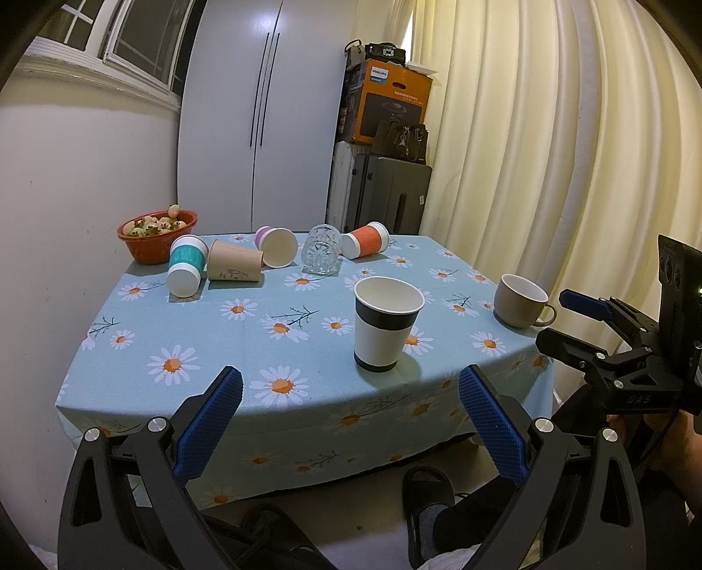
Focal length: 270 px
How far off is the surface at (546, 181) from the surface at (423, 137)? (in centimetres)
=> 79.2 cm.
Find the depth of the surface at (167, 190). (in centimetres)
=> 123.7 cm.
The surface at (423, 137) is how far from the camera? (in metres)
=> 1.304 m.
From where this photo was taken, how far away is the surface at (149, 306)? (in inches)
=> 12.9 in.
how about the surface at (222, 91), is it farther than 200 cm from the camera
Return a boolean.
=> False
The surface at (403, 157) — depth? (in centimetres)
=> 128.5 cm.
